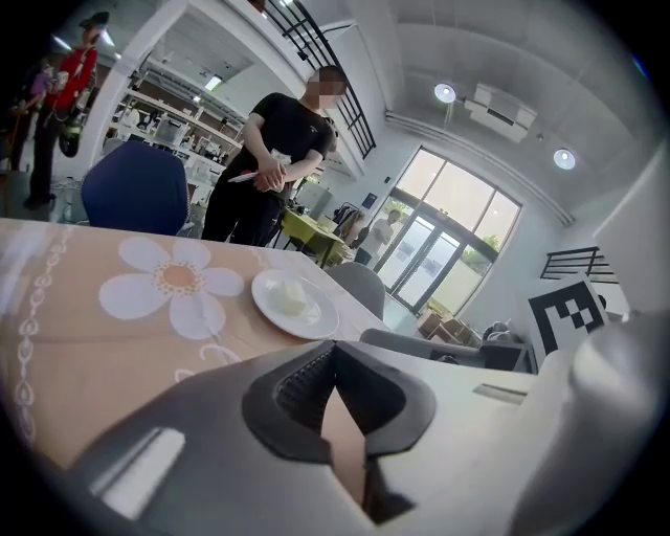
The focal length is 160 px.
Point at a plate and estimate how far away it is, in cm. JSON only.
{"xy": [317, 322], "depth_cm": 23.0}
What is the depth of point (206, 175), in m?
1.920
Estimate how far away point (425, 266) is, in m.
3.738
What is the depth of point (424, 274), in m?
3.748
